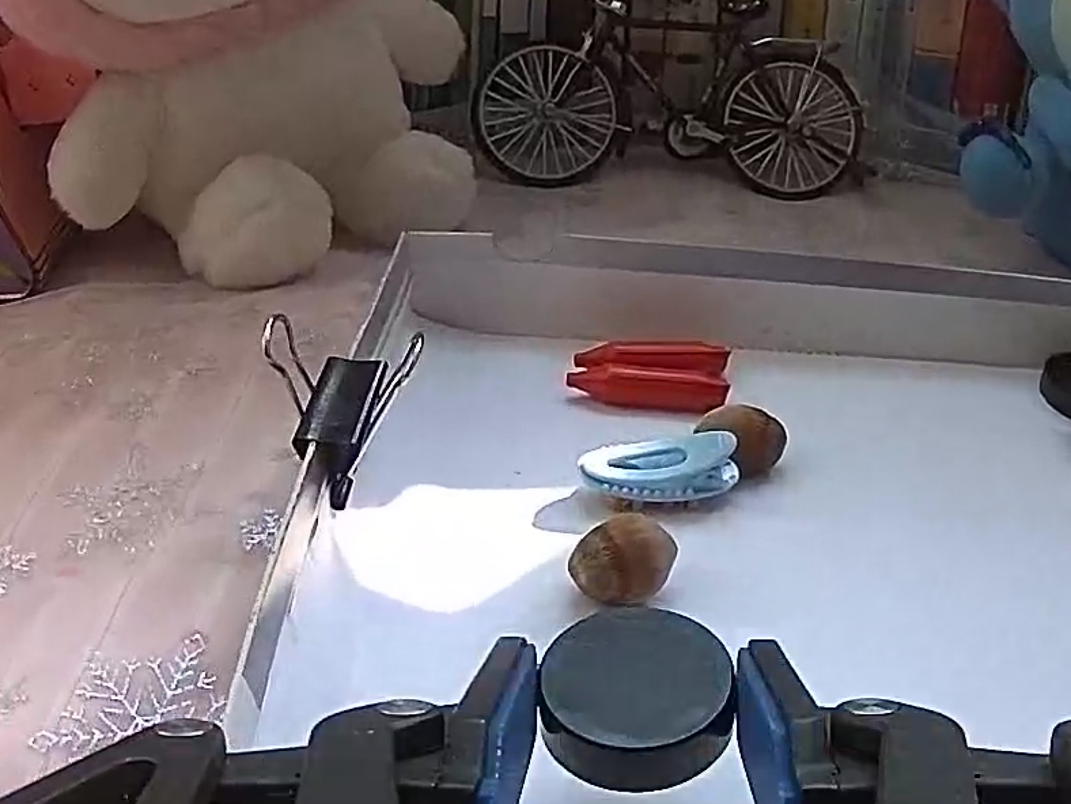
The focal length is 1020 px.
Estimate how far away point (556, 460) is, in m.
0.266
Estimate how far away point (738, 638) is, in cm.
22.0
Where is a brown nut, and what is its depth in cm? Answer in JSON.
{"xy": [621, 563], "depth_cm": 21.6}
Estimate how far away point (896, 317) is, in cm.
31.6
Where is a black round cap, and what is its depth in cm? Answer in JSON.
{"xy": [636, 686], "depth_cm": 13.6}
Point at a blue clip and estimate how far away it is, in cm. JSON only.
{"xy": [666, 471], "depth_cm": 24.6}
